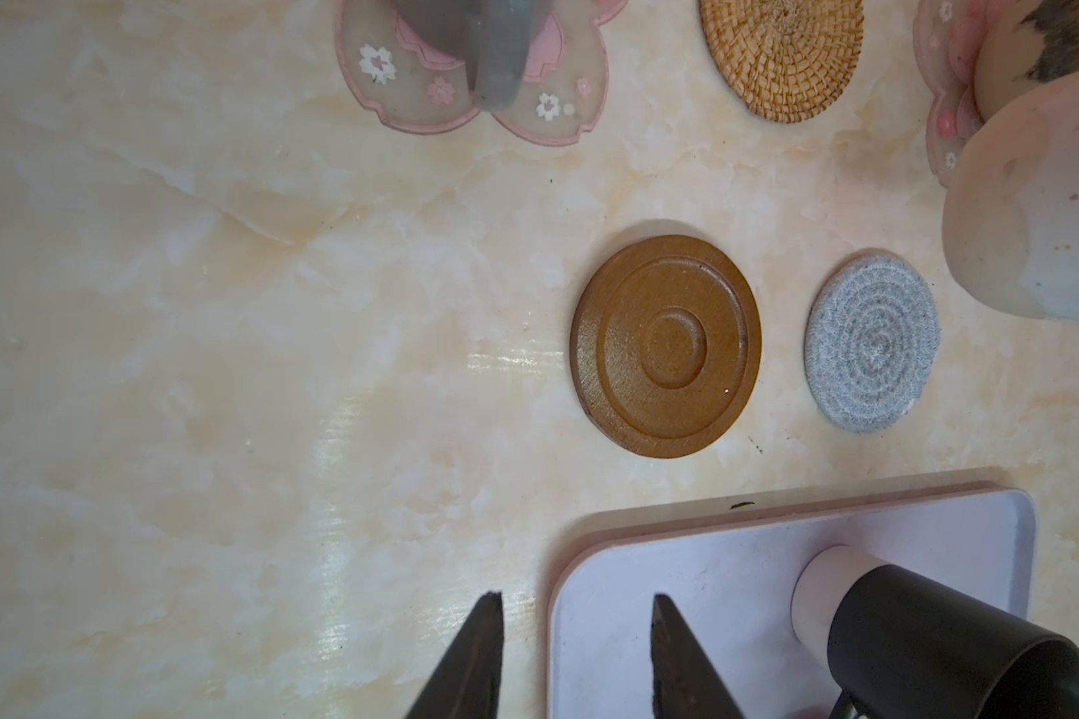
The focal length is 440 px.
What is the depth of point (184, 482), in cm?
18.1
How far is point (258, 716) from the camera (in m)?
0.196
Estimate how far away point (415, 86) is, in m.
0.194
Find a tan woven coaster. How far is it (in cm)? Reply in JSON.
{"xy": [780, 21], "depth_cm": 24.2}
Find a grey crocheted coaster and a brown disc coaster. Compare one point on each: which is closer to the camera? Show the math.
Grey crocheted coaster: at (873, 332), depth ≈ 27.9 cm
Brown disc coaster: at (666, 324), depth ≈ 23.6 cm
Comparison: 23.6 < 27.9
Answer: brown disc coaster
